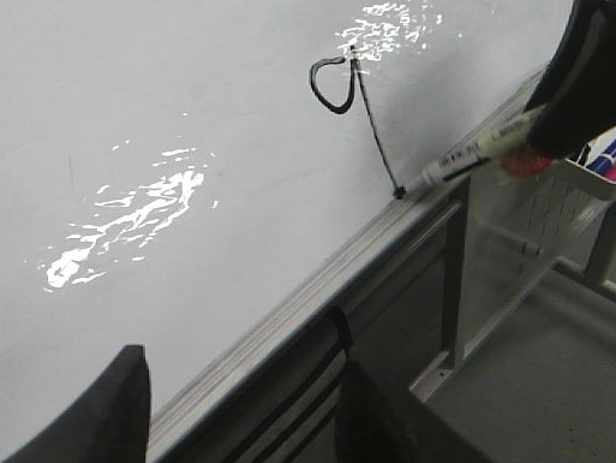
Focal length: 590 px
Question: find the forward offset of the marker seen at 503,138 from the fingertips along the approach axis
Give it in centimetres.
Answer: approximately 21.2 centimetres

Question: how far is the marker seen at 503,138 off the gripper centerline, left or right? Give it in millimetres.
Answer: 140 millimetres to the right

